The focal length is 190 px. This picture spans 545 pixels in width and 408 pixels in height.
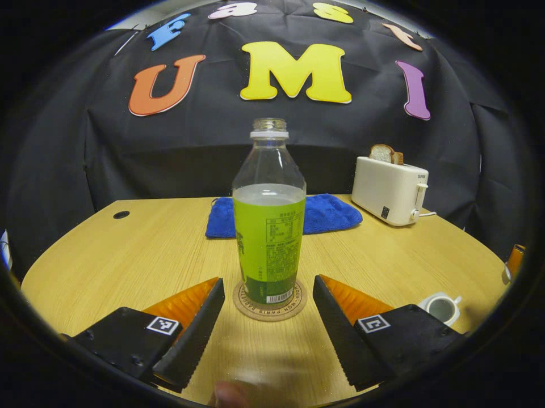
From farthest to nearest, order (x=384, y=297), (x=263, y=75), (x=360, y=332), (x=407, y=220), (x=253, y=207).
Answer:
(x=263, y=75), (x=407, y=220), (x=384, y=297), (x=253, y=207), (x=360, y=332)

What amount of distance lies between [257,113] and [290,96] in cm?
11.6

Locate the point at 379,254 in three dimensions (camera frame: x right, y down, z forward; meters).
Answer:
(0.173, 0.090, 0.246)

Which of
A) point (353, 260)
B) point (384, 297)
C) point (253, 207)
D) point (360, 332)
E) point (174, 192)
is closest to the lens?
point (360, 332)

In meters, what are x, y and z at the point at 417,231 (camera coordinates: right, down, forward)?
(0.344, 0.070, 0.323)

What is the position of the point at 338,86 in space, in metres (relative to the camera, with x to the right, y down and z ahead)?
(0.204, -0.409, 0.420)

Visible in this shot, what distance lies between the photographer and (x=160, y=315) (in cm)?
7.2

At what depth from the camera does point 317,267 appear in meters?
0.220

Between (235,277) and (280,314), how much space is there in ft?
0.263

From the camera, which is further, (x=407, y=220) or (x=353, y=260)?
(x=407, y=220)

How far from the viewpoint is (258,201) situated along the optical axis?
12.0cm

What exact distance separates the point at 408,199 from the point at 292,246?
33.6 centimetres

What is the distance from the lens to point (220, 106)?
1.447 feet

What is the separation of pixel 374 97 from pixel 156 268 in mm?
743

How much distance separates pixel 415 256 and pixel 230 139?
1.762 feet

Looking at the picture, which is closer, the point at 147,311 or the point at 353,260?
the point at 147,311

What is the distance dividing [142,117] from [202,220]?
1.538 ft

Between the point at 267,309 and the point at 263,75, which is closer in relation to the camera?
the point at 267,309

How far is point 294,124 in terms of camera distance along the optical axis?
461 mm

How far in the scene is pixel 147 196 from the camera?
51.5 cm

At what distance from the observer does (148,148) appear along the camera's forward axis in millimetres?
455

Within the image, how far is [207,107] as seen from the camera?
43.9 centimetres

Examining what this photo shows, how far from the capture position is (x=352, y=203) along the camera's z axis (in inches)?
18.74
